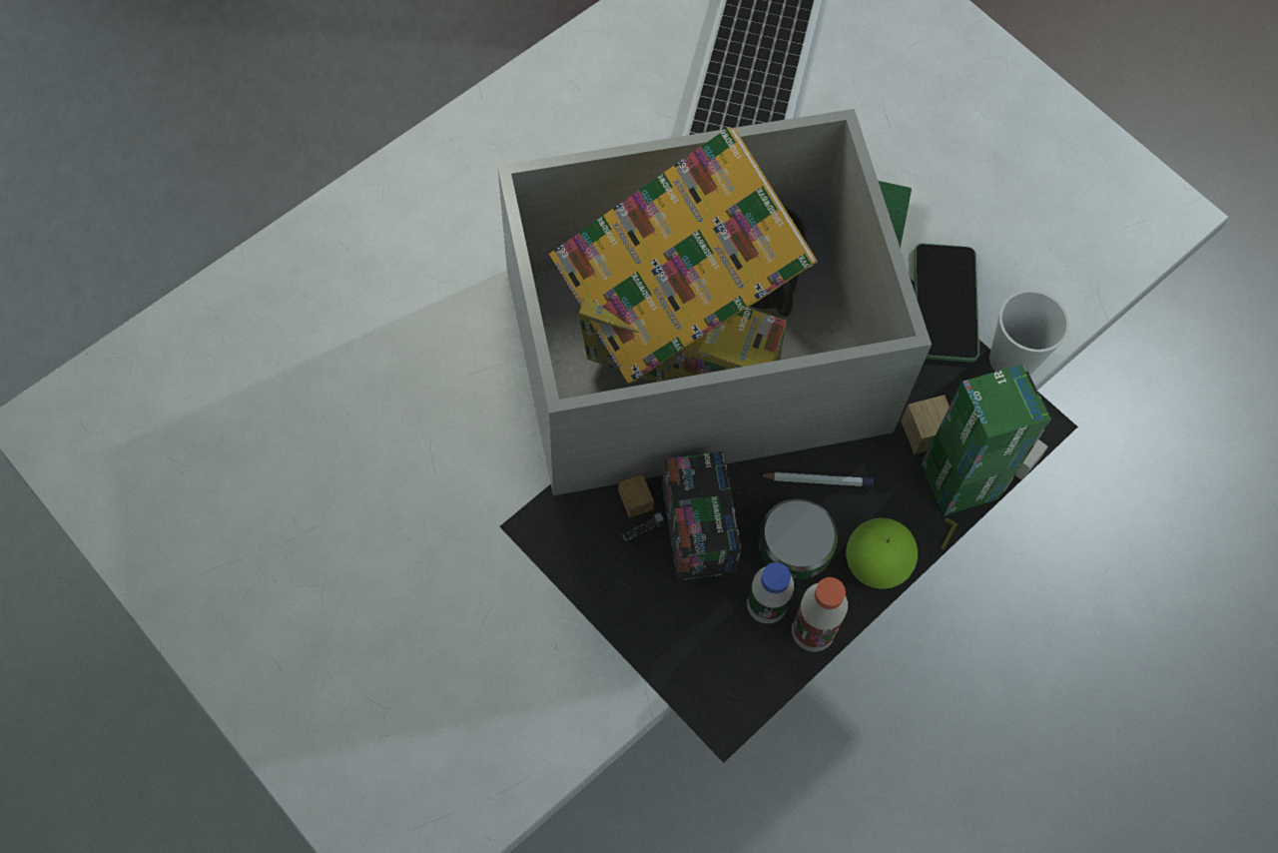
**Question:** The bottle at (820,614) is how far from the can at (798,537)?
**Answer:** 0.13 m

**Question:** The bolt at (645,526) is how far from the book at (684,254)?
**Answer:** 0.31 m

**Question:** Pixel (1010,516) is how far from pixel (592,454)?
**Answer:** 1.08 m

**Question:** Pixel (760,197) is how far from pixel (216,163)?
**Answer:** 1.48 m

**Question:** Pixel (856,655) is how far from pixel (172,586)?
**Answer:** 1.12 m

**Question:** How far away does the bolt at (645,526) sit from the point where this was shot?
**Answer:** 1.73 m

